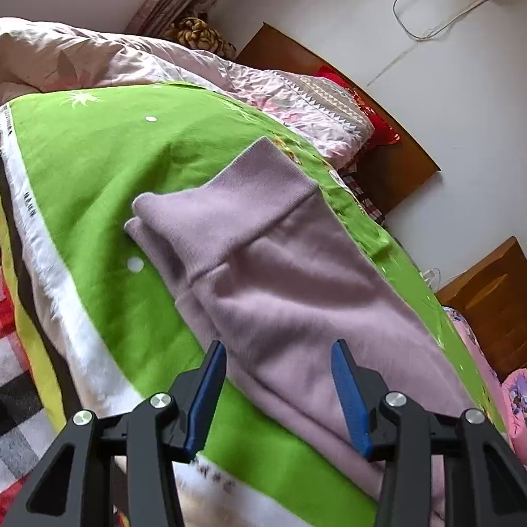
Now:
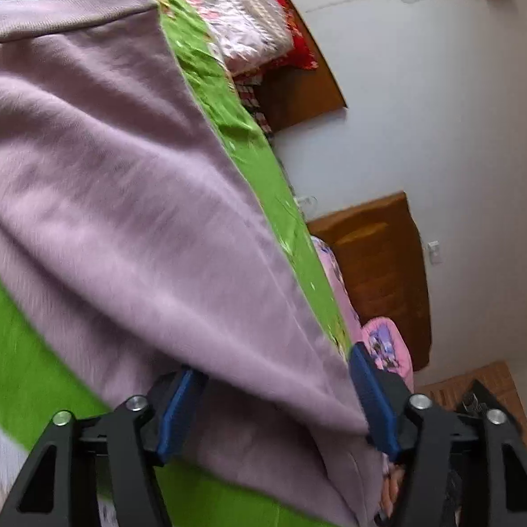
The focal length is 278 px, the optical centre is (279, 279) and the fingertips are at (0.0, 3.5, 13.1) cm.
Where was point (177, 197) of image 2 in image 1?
[391, 352]
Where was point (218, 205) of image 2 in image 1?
[408, 344]
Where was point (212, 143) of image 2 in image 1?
[387, 291]
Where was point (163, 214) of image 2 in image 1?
[388, 368]
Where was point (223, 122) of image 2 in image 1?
[372, 253]
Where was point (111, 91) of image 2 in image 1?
[322, 280]
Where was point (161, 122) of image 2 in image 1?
[356, 290]
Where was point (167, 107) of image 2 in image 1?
[355, 275]
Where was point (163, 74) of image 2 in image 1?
[345, 248]
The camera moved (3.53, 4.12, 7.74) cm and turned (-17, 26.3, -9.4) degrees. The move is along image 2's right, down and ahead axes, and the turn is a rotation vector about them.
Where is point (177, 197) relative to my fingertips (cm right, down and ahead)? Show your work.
Match in image 1: (391, 352)
Lens distortion: too large to triangulate
Estimated depth ~ 13.3 cm
Right of the camera ~ -5.3 cm
Down from the camera ~ -4.2 cm
Offset = (right, down, depth) - fingertips = (-5.3, -4.2, 13.3) - (0.0, 3.5, 13.1) = (-5.3, -7.7, 0.2) cm
Between the fingers? no
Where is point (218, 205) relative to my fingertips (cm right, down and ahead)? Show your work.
Match in image 1: (408, 344)
Lens distortion: too large to triangulate
Estimated depth ~ 15.6 cm
Right of the camera ~ -3.6 cm
Down from the camera ~ -4.3 cm
Offset = (right, down, depth) - fingertips = (-3.6, -4.3, 15.6) - (0.0, 3.5, 13.1) = (-3.6, -7.8, 2.5) cm
Between the fingers? no
